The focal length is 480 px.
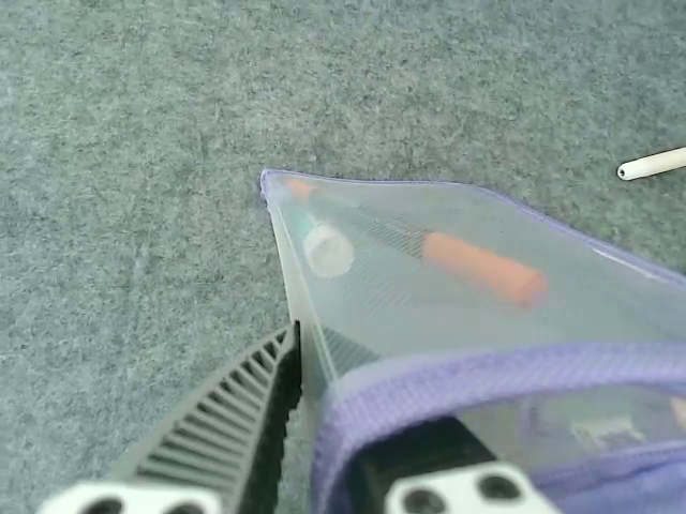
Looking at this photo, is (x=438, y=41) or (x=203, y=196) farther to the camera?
(x=438, y=41)

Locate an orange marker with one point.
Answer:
(482, 268)

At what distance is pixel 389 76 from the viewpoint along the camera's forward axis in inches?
12.08

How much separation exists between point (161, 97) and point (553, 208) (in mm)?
244

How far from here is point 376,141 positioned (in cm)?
29.5

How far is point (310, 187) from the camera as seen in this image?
0.277 m

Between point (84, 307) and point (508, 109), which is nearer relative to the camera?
point (84, 307)

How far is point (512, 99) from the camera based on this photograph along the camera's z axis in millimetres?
315

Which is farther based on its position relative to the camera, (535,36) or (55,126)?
(535,36)

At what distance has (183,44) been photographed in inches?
11.50

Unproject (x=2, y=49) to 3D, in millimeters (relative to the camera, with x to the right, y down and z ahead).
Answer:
(-194, -119, 275)

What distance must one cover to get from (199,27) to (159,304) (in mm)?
171

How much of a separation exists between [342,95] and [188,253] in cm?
13.4

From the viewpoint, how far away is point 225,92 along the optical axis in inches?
11.36

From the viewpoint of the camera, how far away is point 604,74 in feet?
1.080

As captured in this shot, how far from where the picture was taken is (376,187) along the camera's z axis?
28.5 cm

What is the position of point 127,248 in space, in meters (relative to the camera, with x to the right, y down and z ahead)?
(-0.114, -0.005, 0.259)

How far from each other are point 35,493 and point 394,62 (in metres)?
0.306
